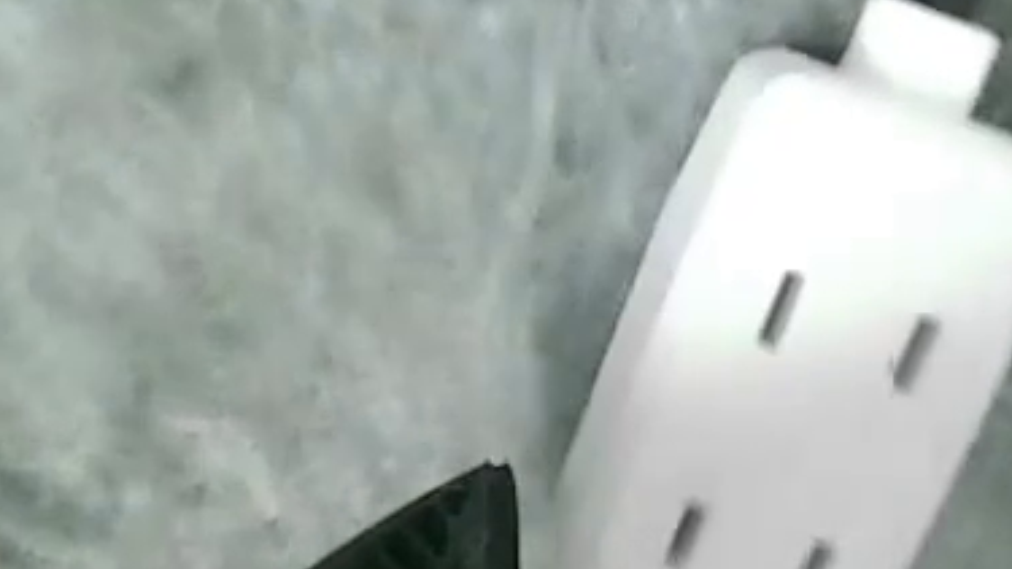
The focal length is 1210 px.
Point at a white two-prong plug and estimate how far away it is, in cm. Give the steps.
Position in the image: (827, 311)
Edges: (646, 258), (995, 397)
Size in the image = √((995 − 646)² + (397 − 258)²) = 376 px
Real size ≈ 3.4 cm
Distance from the camera = focal length × real size / size in the image = 1210 × 3.4 / 376 = 10.9 cm
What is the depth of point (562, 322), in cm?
12.4
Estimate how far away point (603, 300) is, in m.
0.123
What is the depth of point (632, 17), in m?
0.111
